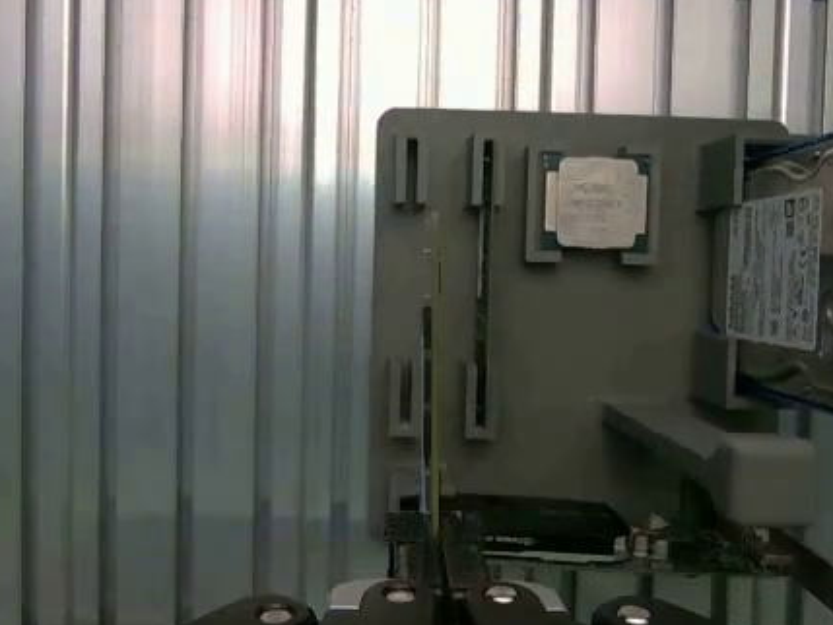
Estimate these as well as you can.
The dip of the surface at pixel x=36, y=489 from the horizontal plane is 0°.
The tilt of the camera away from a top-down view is 4°.
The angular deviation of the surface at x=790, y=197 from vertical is 1°.
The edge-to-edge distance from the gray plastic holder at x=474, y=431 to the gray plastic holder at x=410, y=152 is 3 inches.
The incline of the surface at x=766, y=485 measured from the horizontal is 2°.
